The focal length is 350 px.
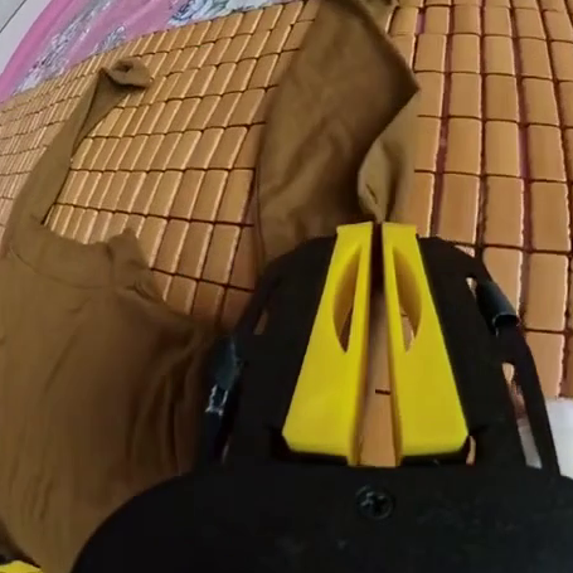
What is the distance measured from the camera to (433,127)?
0.163 metres

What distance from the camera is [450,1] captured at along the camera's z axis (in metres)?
0.176

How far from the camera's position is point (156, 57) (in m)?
0.316

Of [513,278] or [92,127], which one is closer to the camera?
[513,278]

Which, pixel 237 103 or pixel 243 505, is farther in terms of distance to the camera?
pixel 237 103

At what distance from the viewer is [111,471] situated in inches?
8.35

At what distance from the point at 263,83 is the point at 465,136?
15.4cm

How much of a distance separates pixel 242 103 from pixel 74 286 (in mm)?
193

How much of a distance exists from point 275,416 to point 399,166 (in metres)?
0.141

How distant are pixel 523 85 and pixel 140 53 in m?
0.388

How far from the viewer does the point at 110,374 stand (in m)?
0.228

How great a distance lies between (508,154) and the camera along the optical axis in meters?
0.142

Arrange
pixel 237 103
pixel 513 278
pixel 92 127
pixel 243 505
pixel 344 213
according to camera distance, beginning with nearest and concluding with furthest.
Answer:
pixel 243 505 < pixel 513 278 < pixel 344 213 < pixel 237 103 < pixel 92 127

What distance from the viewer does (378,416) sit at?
0.498 ft

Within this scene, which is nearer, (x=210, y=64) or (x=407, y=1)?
(x=407, y=1)

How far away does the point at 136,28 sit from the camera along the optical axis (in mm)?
371

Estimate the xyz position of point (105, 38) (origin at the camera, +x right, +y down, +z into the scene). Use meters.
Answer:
(-0.294, -0.341, 0.416)

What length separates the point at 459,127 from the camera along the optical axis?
0.157m

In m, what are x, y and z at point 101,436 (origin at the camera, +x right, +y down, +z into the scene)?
(-0.129, 0.103, 0.222)

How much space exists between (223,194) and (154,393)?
0.127 metres

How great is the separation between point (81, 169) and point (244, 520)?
0.357m

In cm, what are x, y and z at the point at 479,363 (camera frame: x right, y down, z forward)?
(3.9, 1.7, 6.6)

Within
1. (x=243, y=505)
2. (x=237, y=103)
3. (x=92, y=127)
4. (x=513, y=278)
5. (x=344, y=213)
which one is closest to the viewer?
(x=243, y=505)
